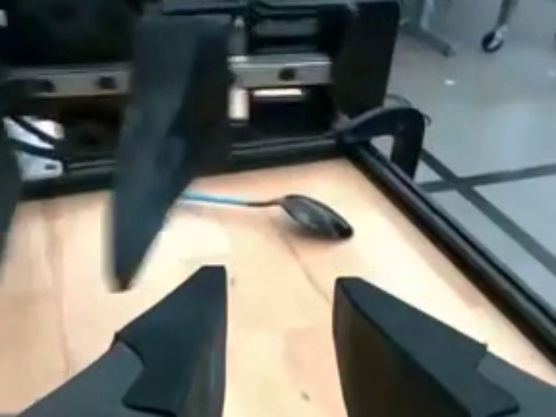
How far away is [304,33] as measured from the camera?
0.202 m

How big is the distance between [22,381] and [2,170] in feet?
0.763

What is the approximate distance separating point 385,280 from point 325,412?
0.134 meters

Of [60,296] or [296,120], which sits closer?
[296,120]

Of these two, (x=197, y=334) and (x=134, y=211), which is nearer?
(x=197, y=334)

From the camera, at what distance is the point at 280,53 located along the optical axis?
20.7cm

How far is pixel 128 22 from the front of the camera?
202 mm

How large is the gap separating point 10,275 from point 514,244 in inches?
71.86

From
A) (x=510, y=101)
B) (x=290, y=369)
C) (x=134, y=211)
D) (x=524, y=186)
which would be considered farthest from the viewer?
(x=510, y=101)

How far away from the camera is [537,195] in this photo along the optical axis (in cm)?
227.1

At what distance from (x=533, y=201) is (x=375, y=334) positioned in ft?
7.594

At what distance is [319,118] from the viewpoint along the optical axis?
9.09 inches

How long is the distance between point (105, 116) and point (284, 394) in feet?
0.745

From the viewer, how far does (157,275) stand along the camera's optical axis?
46.0 cm

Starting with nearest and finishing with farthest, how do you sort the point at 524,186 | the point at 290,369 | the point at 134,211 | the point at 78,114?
the point at 134,211
the point at 78,114
the point at 290,369
the point at 524,186

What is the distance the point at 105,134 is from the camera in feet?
0.740

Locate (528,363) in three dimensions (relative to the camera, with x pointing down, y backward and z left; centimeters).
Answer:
(9.9, -41.8, -15.9)

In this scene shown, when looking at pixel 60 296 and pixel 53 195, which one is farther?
pixel 53 195

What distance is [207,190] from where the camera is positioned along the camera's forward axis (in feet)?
1.846

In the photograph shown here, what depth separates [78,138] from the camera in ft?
0.739

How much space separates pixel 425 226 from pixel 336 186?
9.4 cm

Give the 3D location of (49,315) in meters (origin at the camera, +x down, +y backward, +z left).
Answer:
(0.072, -0.413, 0.155)

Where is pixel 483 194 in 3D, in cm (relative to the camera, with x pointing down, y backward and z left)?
(-5.3, -225.8, -71.6)
